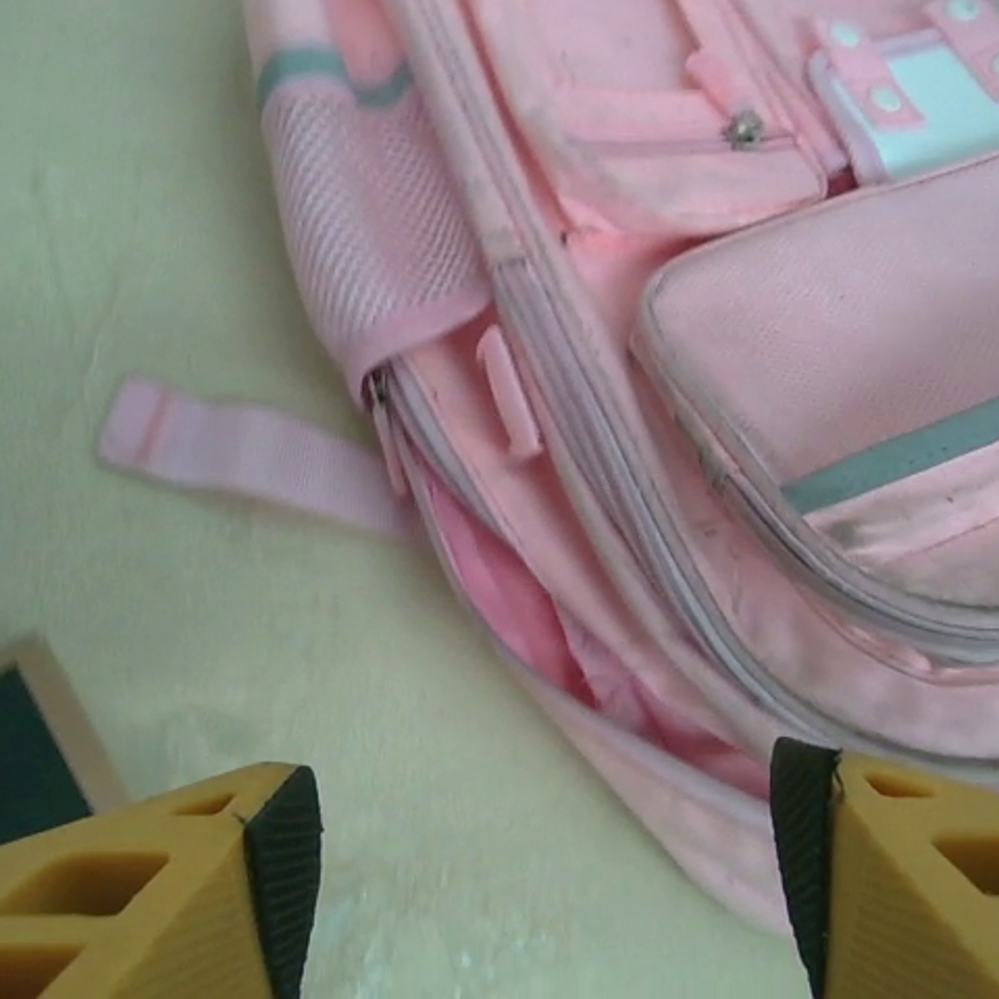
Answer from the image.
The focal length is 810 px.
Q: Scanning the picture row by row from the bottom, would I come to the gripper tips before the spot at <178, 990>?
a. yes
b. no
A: b
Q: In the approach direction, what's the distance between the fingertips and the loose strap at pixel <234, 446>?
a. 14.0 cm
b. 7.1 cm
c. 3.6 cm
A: a
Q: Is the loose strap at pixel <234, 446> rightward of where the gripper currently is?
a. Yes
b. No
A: b
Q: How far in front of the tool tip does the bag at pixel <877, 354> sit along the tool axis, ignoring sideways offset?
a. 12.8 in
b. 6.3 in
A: b
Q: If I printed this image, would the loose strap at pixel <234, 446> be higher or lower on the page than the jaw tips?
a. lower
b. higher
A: b
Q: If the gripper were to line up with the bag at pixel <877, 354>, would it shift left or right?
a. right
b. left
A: a
